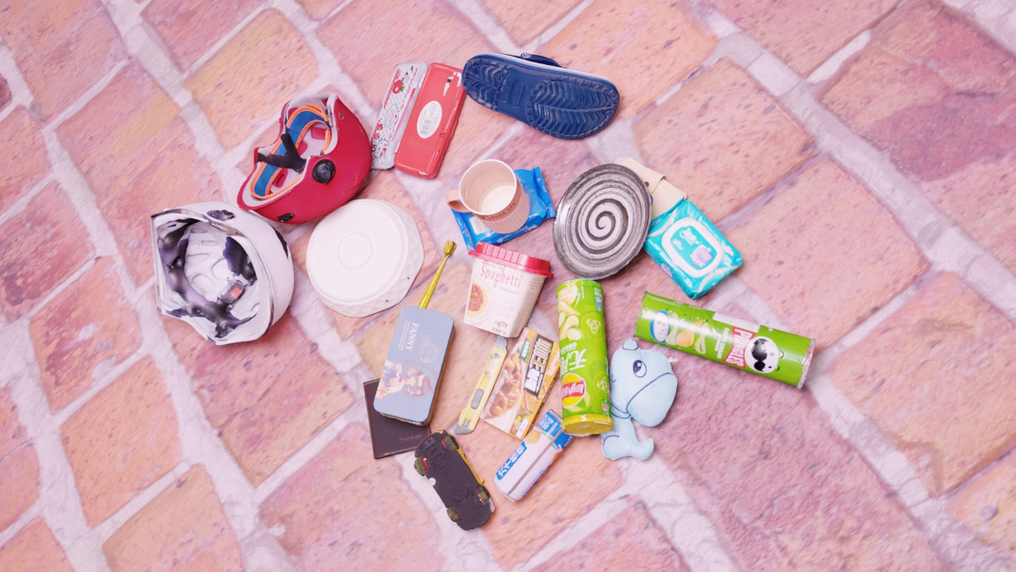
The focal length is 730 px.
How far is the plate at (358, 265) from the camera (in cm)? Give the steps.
Opposite edges: (306, 255), (424, 255)
Actual size across the view ≈ 19.5 cm
Apparent size = 424 - 306 = 118 px
Distance from the camera = focal length * actual size / apparent size = 730 * 19.5 / 118 = 120.6 cm
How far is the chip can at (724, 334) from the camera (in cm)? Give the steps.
Opposite edges: (638, 315), (810, 365)
Actual size across the view ≈ 24.8 cm
Apparent size = sqrt((810 - 638)^2 + (365 - 315)^2) = 179 px
Distance from the camera = focal length * actual size / apparent size = 730 * 24.8 / 179 = 101.1 cm
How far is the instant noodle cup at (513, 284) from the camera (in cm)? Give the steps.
Opposite edges: (469, 252), (552, 276)
Actual size across the view ≈ 12.9 cm
Apparent size = sqrt((552 - 469)^2 + (276 - 252)^2) = 86 px
Distance from the camera = focal length * actual size / apparent size = 730 * 12.9 / 86 = 109.5 cm
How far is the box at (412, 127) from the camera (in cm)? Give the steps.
Opposite edges: (434, 62), (400, 171)
Actual size across the view ≈ 19.3 cm
Apparent size = sqrt((434 - 400)^2 + (171 - 62)^2) = 114 px
Distance from the camera = focal length * actual size / apparent size = 730 * 19.3 / 114 = 123.6 cm
